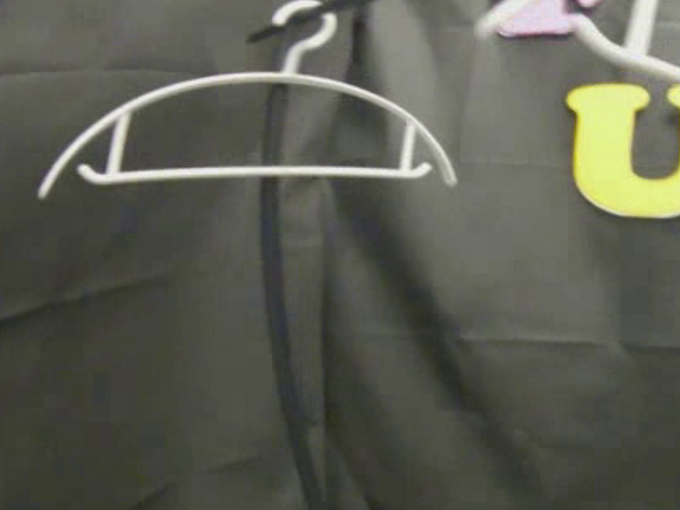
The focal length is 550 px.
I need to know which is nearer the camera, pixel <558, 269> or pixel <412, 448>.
pixel <558, 269>
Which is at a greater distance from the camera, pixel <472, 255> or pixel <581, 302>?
pixel <472, 255>
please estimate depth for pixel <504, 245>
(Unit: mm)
approximately 1000 mm
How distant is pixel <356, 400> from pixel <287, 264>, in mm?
approximately 370 mm
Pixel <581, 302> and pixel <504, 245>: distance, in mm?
approximately 199 mm
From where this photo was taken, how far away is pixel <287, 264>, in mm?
approximately 1152 mm
